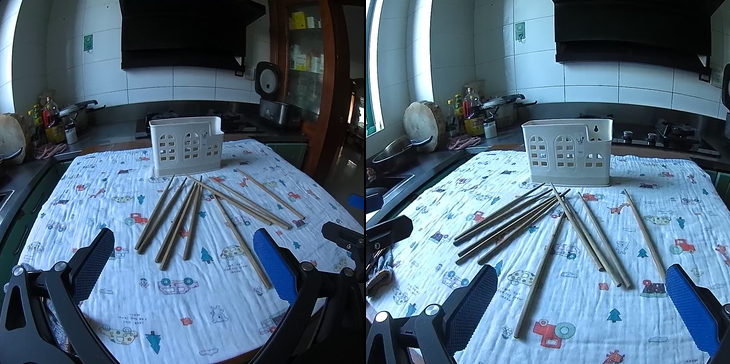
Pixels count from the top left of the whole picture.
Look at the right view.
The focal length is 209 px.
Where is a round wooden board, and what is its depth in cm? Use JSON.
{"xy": [423, 120], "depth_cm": 76.0}
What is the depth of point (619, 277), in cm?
26.1
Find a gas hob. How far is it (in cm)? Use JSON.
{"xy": [674, 134], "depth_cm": 88.4}
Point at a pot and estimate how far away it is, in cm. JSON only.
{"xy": [503, 109], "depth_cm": 105.8}
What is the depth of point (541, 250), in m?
0.307
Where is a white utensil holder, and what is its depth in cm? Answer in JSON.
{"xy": [569, 152], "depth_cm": 43.1}
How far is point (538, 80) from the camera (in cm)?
111.6
